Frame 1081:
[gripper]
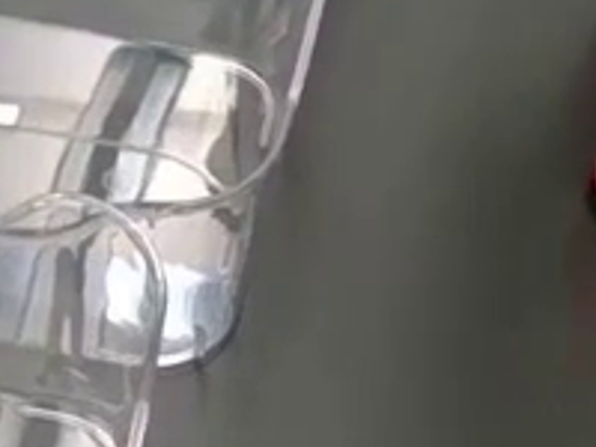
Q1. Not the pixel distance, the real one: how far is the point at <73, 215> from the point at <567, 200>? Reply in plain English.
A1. I'd say 21.5 cm.

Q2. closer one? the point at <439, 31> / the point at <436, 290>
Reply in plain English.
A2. The point at <436, 290> is closer.

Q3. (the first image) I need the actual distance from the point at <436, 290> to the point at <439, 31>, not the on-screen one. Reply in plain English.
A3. It's about 13.2 cm.

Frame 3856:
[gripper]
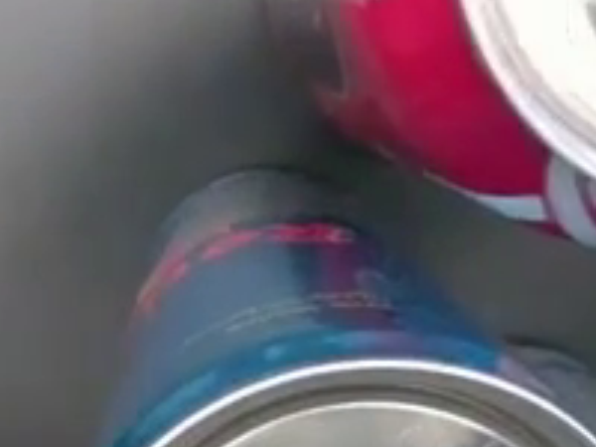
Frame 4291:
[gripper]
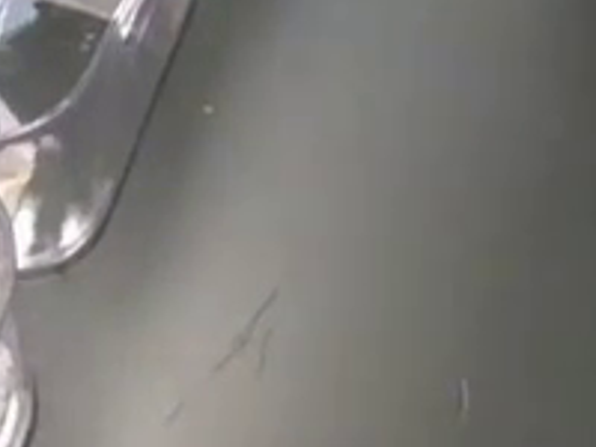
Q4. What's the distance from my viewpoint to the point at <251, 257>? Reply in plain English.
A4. Its depth is about 31.9 cm.

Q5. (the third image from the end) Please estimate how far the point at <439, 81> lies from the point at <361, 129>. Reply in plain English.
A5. About 4.3 cm.

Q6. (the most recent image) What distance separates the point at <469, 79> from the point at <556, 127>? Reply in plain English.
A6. Roughly 3.5 cm in a straight line.

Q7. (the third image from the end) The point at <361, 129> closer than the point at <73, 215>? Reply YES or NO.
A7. NO.

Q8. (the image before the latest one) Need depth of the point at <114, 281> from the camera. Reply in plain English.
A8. It's about 20.3 cm away.

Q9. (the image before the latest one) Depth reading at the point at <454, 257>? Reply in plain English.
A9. 20.8 cm.

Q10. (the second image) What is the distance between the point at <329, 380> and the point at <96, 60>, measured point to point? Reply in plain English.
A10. My estimate is 13.4 cm.

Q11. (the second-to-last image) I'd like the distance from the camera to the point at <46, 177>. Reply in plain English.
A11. 19.8 cm, roughly.

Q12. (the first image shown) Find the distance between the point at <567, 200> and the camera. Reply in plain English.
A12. Depth: 38.3 cm.

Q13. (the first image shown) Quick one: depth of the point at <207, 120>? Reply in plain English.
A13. Roughly 39.0 cm from the viewpoint.

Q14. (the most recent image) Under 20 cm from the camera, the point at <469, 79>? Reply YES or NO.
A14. NO.

